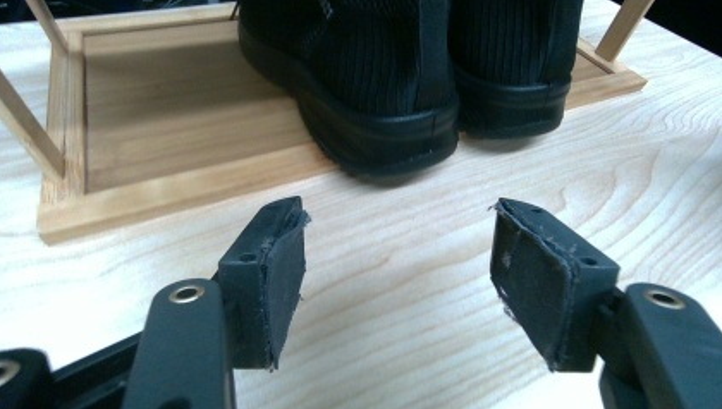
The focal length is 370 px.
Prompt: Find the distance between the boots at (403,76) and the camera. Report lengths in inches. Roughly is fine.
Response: 7 in.

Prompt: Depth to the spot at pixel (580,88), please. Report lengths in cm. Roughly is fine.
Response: 32 cm.

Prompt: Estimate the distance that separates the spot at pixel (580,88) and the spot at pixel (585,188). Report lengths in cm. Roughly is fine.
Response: 12 cm.

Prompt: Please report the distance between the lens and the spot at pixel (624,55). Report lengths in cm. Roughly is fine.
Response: 38 cm.

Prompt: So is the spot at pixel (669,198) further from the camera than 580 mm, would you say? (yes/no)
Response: No.

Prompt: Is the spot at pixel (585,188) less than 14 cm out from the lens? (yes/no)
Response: No.

